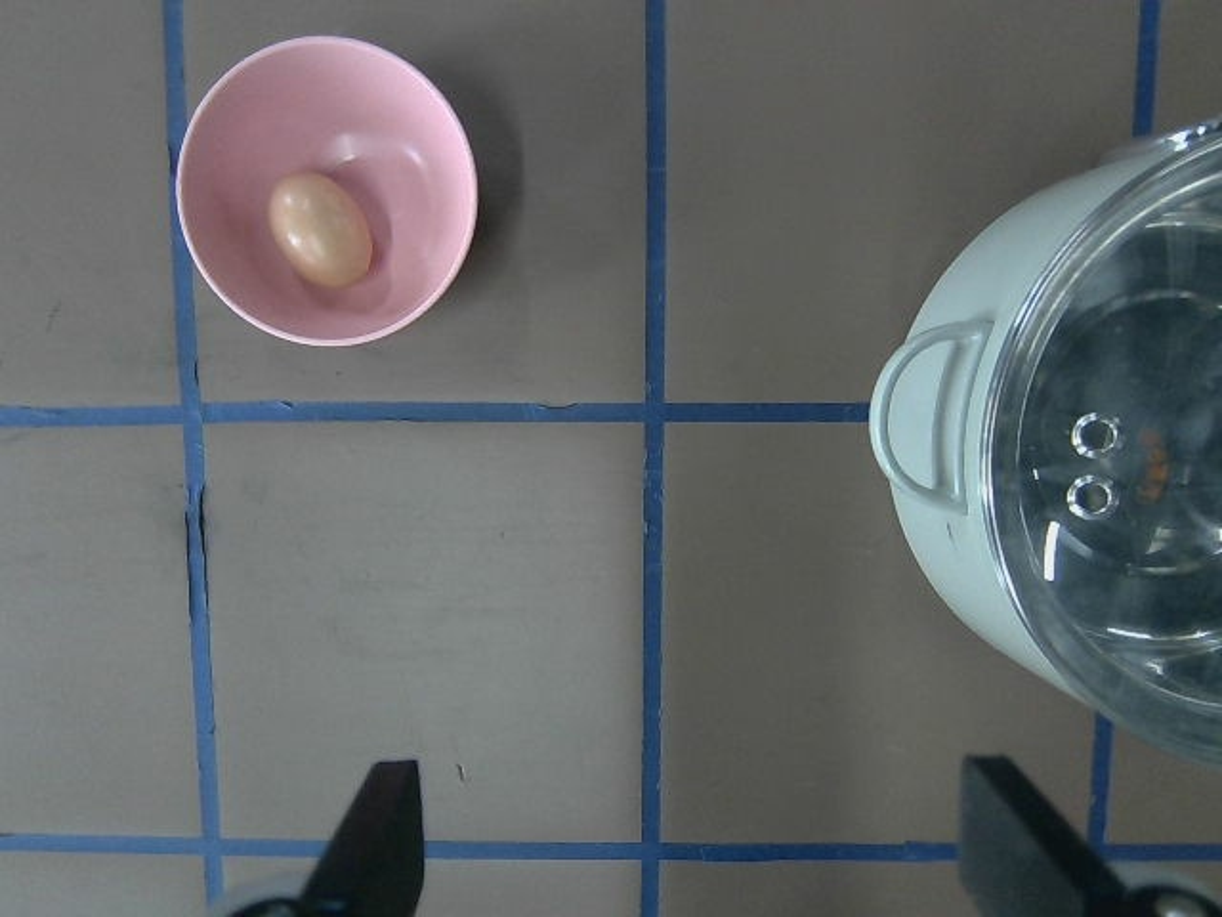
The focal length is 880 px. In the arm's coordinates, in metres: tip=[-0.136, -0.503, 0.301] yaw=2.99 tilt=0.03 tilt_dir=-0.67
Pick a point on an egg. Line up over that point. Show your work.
Egg: at (319, 230)
Where the gripper would land: (654, 519)
Offset right in the picture: about -0.155 m
Offset up in the picture: about 0.143 m
Picture right, in the arm's axes = (cos(yaw), sin(yaw)) = (cos(2.99), sin(2.99)) = (-0.989, 0.151)
Picture up, in the arm's axes = (-sin(yaw), cos(yaw)) = (-0.151, -0.989)
Move = offset right * picture right + offset up * picture up = -0.155 * (-0.989, 0.151) + 0.143 * (-0.151, -0.989) = (0.132, -0.165) m
New position = tip + move = (-0.136, -0.503) + (0.132, -0.165) = (-0.004, -0.668) m
Distance to move = sqrt(0.132^2 + (-0.165)^2) = 0.211 m
Lined up already (within 0.02 m)? 0.211 >= 0.02, so no
